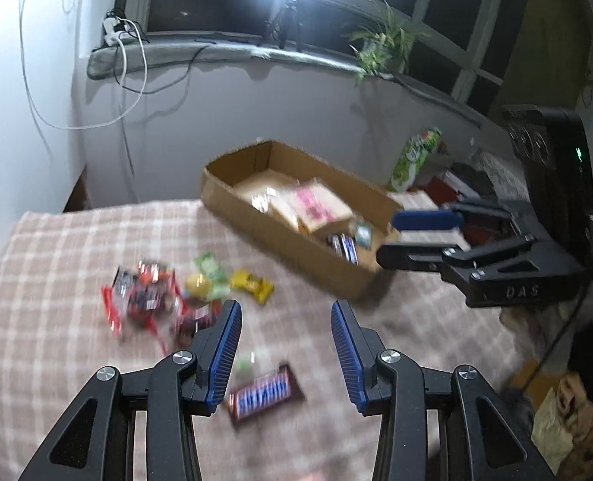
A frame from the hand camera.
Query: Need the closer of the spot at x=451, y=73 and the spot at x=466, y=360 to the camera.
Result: the spot at x=466, y=360
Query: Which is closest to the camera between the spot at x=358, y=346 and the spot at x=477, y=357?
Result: the spot at x=358, y=346
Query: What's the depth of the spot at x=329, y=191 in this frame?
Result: 39.4 cm
